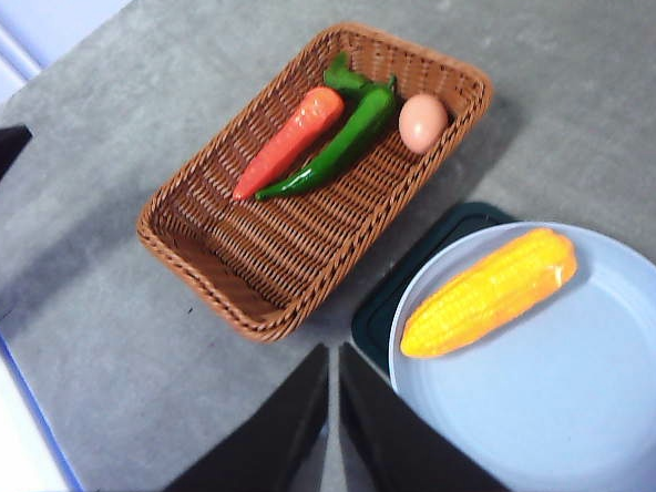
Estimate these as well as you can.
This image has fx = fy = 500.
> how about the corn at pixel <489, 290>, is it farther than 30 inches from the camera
no
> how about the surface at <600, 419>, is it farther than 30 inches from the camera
no
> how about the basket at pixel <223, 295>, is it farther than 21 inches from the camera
no
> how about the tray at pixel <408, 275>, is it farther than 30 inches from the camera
no
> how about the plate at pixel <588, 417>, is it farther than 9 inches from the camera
yes
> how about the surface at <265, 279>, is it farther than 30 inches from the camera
no
